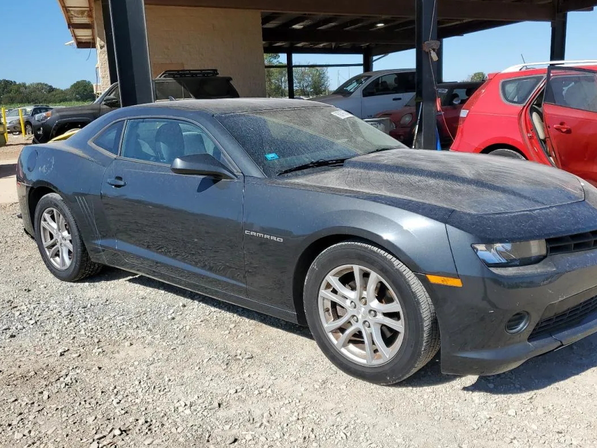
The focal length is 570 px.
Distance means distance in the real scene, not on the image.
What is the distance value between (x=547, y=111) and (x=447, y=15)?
36.8ft

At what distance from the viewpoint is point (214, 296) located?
3.58m

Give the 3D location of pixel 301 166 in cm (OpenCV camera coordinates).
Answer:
(2, -35, 347)

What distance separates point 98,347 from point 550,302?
2.58 meters

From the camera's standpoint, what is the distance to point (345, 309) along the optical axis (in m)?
2.96

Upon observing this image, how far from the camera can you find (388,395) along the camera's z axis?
2.81 meters

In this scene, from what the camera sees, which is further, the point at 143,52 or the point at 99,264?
the point at 143,52

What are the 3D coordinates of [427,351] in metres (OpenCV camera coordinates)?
(0.61, 0.60, 2.66)

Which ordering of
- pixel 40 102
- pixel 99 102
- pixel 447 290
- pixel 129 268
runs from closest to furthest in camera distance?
1. pixel 447 290
2. pixel 129 268
3. pixel 99 102
4. pixel 40 102

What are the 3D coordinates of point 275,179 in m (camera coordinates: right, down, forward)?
(-0.13, -0.26, 3.27)

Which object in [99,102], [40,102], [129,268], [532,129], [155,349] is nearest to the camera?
[155,349]

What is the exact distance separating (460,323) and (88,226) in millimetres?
2957

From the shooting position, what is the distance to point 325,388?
290 cm

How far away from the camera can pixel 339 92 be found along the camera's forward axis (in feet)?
43.3

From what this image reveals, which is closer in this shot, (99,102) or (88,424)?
(88,424)

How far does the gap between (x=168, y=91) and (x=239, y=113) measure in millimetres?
7929

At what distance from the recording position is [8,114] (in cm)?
3669

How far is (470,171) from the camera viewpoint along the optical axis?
3.36 meters

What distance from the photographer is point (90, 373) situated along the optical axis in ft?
10.4

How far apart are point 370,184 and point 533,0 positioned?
18.3m

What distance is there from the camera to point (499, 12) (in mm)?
17747

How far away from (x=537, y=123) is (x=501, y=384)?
4467mm

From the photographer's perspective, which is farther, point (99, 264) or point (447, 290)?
point (99, 264)
